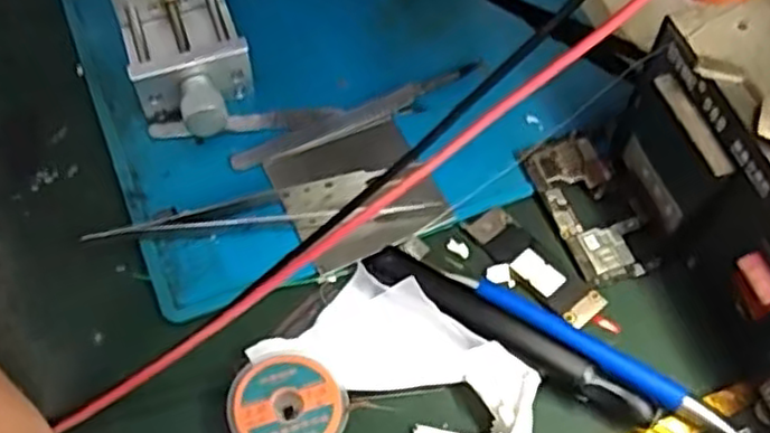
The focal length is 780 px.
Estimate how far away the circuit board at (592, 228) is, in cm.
34.2
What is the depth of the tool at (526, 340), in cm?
30.9
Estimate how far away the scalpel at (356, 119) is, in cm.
37.4
